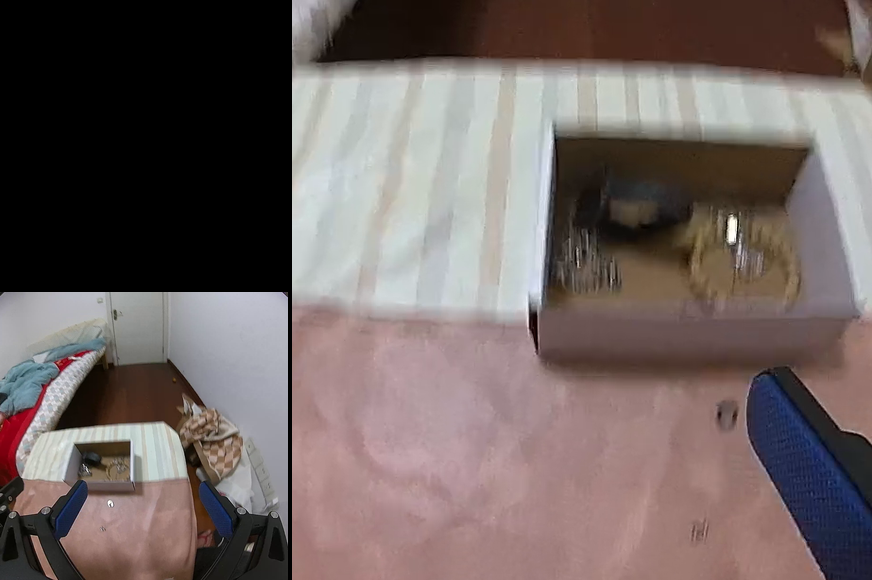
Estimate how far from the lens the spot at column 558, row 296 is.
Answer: 357 mm.
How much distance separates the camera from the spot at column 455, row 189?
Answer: 390 mm.
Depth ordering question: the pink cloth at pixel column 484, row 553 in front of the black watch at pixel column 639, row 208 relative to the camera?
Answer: Yes.
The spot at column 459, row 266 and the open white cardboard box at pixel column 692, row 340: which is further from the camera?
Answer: The spot at column 459, row 266.
